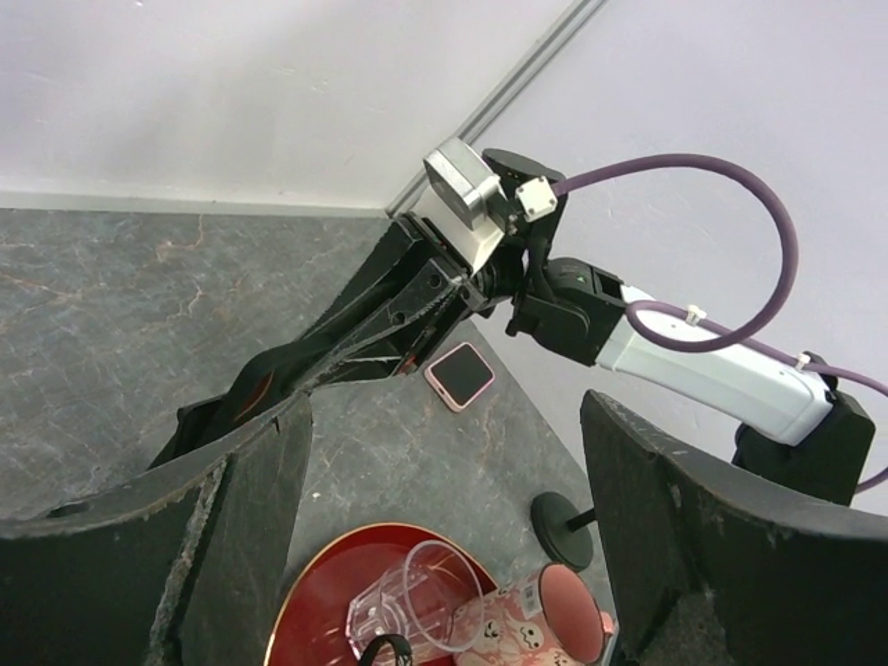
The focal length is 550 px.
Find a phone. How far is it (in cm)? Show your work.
Location: (461, 375)
Endpoints: (444, 355), (477, 396)
Apparent size = √((477 − 444)² + (396 − 355)²) = 53 px
Actual size ≈ 7.7 cm
Distance = focal length × actual size ÷ apparent size = 550 × 7.7 ÷ 53 = 79.9 cm
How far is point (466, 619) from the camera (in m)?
0.51
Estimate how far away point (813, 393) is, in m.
0.41
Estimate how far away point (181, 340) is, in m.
0.51
